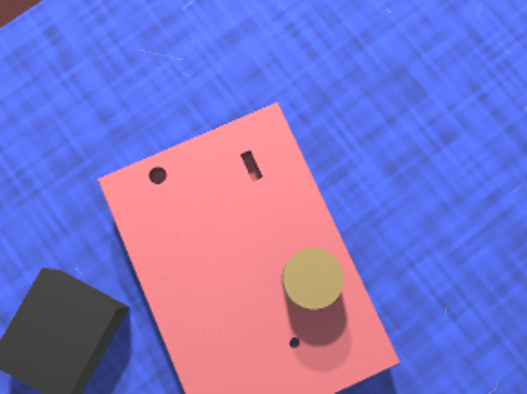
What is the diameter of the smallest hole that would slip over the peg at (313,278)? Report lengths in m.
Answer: 0.026
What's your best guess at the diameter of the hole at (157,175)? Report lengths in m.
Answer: 0.008
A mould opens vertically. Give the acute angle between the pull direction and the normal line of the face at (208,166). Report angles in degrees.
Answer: 0
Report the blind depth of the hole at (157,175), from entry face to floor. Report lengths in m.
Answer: 0.009
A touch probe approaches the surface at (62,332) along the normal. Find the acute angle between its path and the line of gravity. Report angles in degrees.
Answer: 0
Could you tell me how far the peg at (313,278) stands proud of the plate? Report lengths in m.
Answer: 0.018
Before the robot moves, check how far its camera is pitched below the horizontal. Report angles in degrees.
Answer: 80
